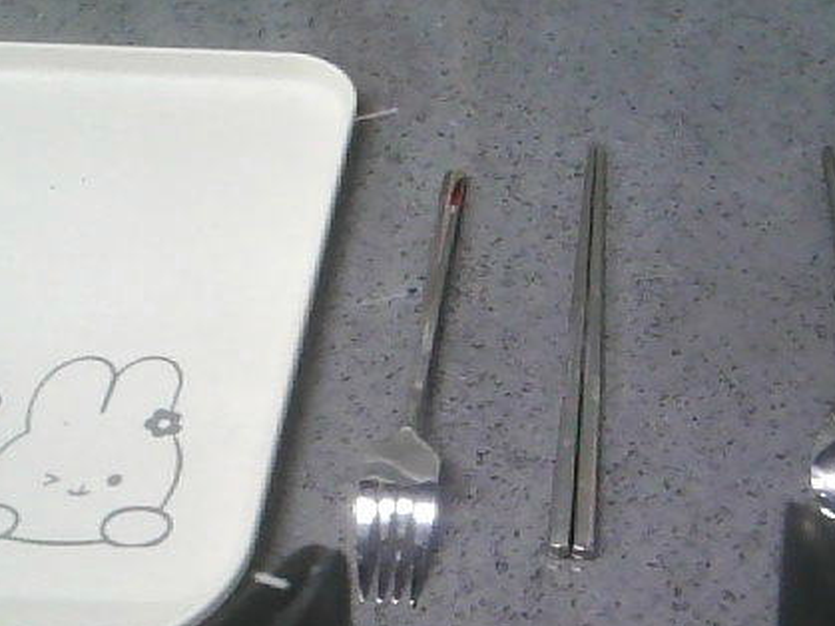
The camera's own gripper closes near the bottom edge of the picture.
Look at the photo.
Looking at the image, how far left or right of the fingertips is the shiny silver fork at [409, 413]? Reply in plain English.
Lining my fingers up with the shiny silver fork at [409, 413] takes a sideways move of 5.2 centimetres to the left.
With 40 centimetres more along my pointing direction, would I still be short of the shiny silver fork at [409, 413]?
No.
